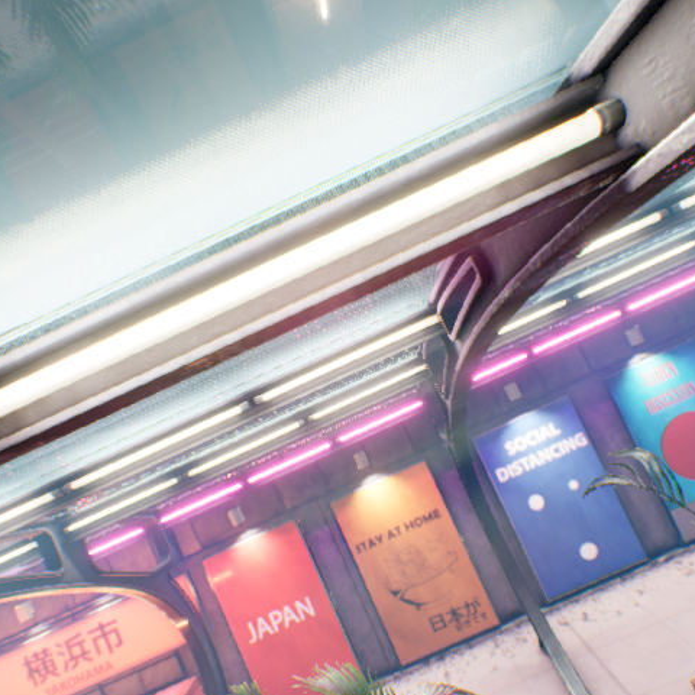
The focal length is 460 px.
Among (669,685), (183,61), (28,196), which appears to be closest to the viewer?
(669,685)

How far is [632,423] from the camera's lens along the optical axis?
11.2 metres

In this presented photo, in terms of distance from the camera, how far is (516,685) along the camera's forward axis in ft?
29.0

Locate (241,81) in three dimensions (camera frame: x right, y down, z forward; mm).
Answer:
(-2127, -5286, 9770)

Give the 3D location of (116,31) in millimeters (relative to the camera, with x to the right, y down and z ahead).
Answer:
(-4773, -6496, 10188)

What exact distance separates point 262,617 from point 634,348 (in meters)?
11.5

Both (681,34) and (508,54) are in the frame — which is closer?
(681,34)

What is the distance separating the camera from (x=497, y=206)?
1.48 meters

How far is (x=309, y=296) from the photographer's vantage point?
149 centimetres

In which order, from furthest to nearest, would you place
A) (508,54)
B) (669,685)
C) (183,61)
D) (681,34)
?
(508,54) → (183,61) → (669,685) → (681,34)

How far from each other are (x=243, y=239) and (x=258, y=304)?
662 inches

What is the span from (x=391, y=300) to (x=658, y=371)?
38.7 feet

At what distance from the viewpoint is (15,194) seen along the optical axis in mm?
12342

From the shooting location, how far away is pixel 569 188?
1424mm

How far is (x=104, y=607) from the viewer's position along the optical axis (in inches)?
447

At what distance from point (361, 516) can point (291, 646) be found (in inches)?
145

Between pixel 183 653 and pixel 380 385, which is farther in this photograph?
pixel 183 653

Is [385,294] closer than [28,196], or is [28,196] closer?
[28,196]

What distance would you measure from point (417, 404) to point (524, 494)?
3.62 metres

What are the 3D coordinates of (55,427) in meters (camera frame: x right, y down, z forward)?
(-0.91, 0.26, 1.44)

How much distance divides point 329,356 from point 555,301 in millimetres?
4681

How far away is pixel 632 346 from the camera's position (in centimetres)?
1149

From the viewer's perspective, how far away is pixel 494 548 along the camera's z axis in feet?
32.1
